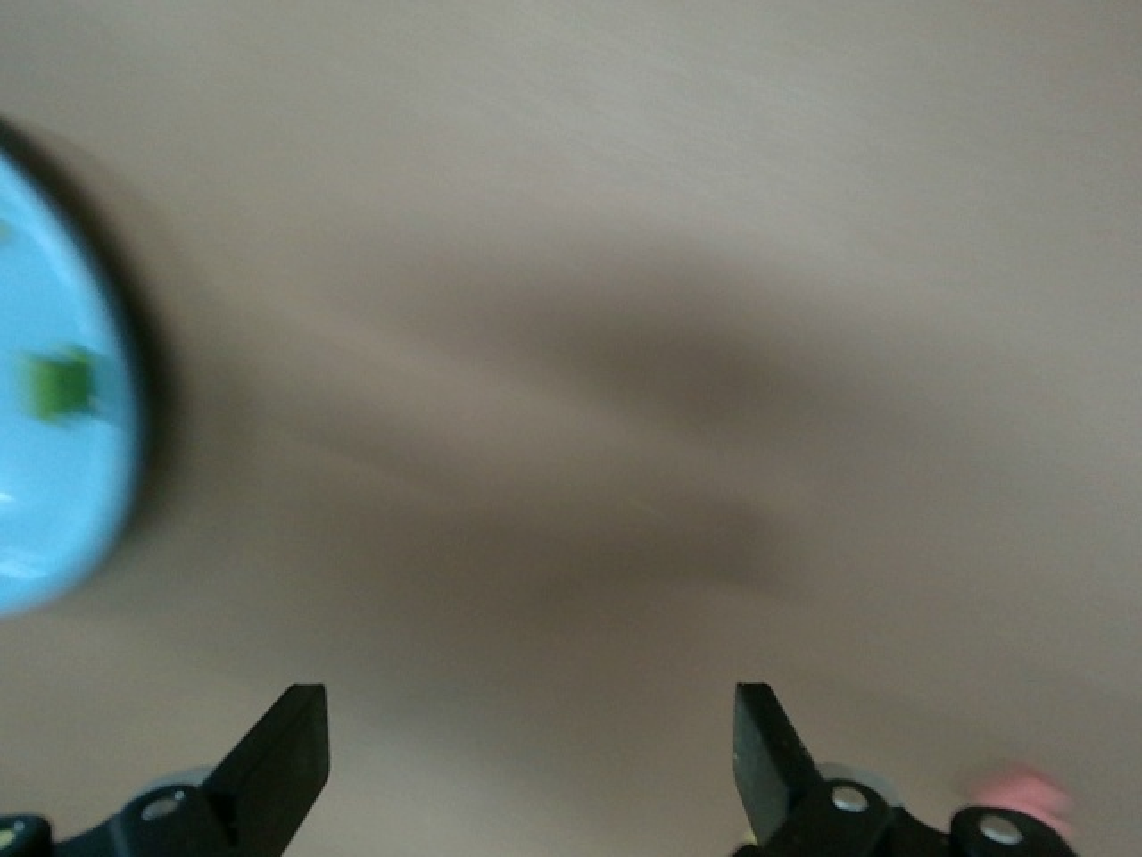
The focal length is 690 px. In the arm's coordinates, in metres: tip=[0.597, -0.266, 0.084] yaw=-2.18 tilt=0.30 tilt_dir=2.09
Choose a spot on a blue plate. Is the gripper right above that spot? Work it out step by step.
Blue plate: pixel (54, 502)
Where the gripper would land: (578, 523)
Error right in the picture ≈ -0.198 m
Error up in the picture ≈ 0.007 m
Picture right, in the arm's axes = (cos(yaw), sin(yaw)) = (cos(-2.18), sin(-2.18)) = (-0.572, -0.820)
Picture up, in the arm's axes = (-sin(yaw), cos(yaw)) = (0.820, -0.572)
Move = error right * picture right + error up * picture up = -0.198 * (-0.572, -0.820) + 0.007 * (0.820, -0.572) = (0.119, 0.158) m
Target = tip + move = (0.597, -0.266) + (0.119, 0.158) = (0.716, -0.108) m
Distance to move = sqrt(0.119^2 + 0.158^2) = 0.198 m
Lined up (within 0.02 m)? 0.198 >= 0.02, so no
